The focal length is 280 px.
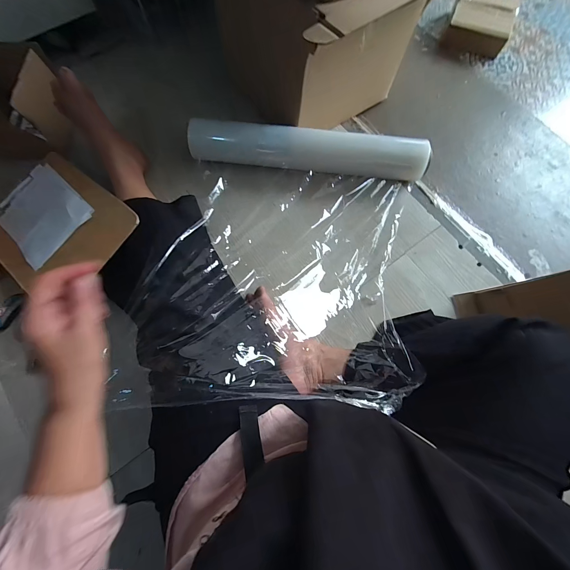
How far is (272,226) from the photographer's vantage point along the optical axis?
1.900ft

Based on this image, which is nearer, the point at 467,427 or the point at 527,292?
the point at 467,427

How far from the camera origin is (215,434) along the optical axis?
355mm

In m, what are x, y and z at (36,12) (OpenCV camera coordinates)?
(-0.710, -0.777, 0.794)

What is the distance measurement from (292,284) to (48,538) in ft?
1.36

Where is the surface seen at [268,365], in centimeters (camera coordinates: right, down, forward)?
(-2.6, 12.1, 42.0)

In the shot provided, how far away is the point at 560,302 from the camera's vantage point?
46.3cm

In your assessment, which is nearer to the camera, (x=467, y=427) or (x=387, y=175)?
(x=467, y=427)

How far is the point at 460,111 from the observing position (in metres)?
0.73

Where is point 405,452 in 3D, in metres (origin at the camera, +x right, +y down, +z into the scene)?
(0.092, 0.128, 0.213)

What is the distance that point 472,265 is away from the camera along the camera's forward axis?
1.917 ft

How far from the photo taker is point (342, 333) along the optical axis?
0.52 metres

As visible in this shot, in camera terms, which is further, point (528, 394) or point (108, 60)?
point (108, 60)

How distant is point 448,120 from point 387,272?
474mm

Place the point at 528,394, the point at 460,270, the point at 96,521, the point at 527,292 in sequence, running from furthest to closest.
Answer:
the point at 460,270 > the point at 527,292 > the point at 528,394 > the point at 96,521

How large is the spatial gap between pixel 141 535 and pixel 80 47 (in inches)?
44.78

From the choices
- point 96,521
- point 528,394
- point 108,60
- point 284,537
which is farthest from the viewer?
point 108,60

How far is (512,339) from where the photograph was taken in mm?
386

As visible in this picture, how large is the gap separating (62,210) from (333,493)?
26.03 inches

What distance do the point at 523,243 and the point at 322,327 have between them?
0.52 meters

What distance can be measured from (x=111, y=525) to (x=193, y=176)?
22.86 inches

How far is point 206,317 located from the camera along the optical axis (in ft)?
1.37

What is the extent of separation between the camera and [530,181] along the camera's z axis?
67.6 centimetres
